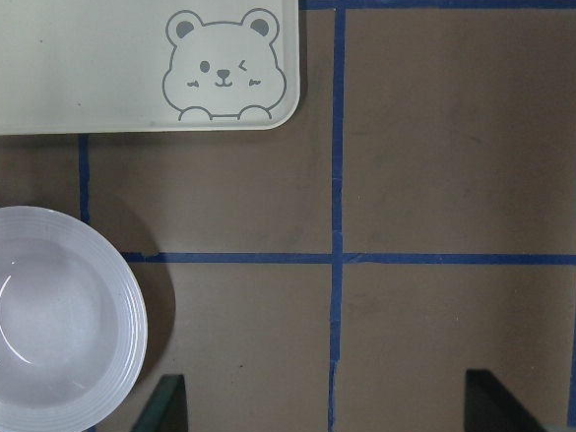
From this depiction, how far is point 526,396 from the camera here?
1.480 feet

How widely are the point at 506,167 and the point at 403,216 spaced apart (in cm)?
10.6

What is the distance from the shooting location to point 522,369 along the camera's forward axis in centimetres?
44.9

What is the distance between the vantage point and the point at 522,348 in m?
0.446

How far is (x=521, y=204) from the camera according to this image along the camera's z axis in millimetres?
433

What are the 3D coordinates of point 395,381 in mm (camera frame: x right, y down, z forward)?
(106, 164, 454)

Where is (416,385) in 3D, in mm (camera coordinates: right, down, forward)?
(127, 168, 453)

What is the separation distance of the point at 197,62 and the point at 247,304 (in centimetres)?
23.5

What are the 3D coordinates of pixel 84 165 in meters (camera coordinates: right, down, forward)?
(-0.196, -0.048, 0.441)

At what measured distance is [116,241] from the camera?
1.467 ft

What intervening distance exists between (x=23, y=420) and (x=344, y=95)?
43.6 cm

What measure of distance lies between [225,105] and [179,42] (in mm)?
71

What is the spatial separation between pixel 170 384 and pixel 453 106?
376 mm

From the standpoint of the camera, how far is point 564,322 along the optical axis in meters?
0.443

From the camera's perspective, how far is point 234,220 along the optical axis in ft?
1.451

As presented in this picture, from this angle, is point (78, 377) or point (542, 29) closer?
point (542, 29)

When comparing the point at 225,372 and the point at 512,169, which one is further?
the point at 225,372

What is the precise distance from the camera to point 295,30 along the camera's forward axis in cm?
42.0

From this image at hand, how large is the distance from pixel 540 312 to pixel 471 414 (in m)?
0.355

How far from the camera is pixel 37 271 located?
44.2 cm
